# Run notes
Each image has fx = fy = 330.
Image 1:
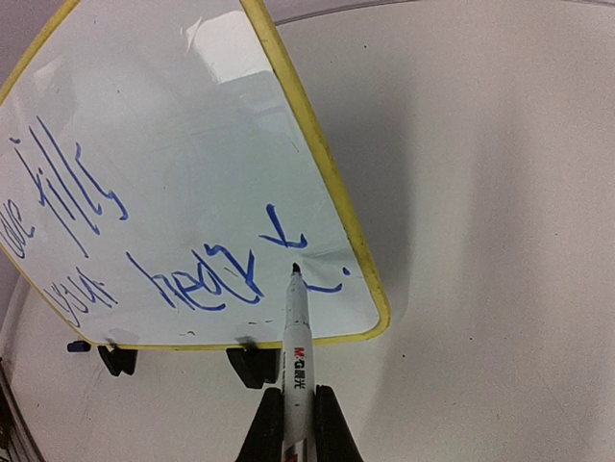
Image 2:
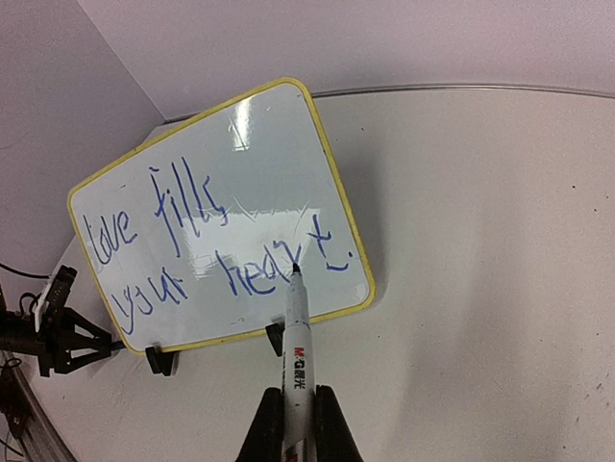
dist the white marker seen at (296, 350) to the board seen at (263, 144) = 20.1 centimeters.
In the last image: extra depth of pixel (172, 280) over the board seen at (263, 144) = 4.6 centimeters.
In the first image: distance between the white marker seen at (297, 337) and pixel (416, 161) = 17.4 centimeters.
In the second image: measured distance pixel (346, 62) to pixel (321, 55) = 4.9 centimeters.
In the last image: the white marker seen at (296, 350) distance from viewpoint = 10.1 centimeters.
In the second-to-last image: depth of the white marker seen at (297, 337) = 10.7 centimeters.
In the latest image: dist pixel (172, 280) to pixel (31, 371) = 48.5 centimeters.
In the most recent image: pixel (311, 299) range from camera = 29.0 centimeters.
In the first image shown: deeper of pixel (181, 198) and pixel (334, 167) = Pixel (181, 198).
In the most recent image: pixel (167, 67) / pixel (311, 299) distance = 72.0 centimeters.
